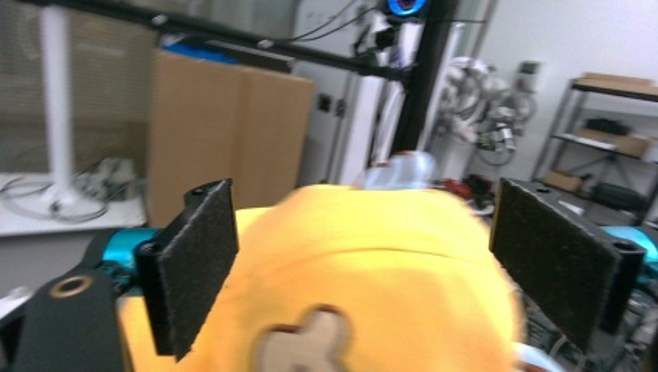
direct distance the spot at (5, 248)–the spot at (298, 123) (m) ... 1.38
dist the spot at (619, 216) to the spot at (176, 68) (m) ... 3.03
camera depth of the spot at (298, 123) (m) ... 1.82
lens-to-spot at (480, 135) distance (m) ... 2.75
depth diff the spot at (619, 216) - the spot at (176, 68) (m) ... 1.02
